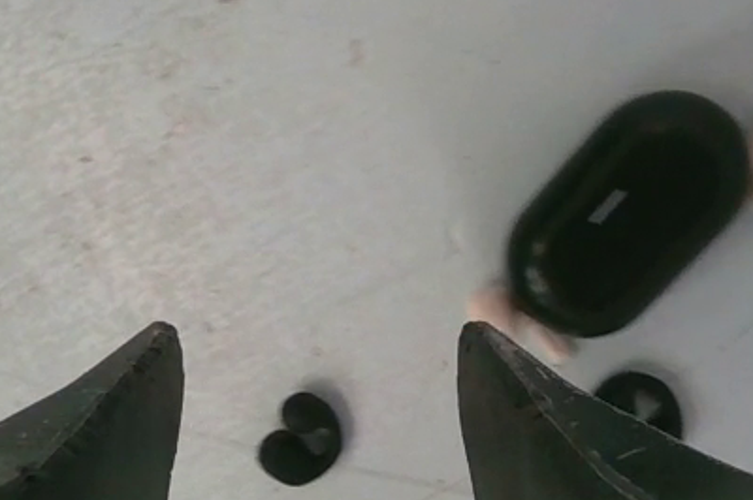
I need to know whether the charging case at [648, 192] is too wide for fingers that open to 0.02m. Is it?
Yes.

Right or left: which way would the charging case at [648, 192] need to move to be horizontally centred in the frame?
Left.

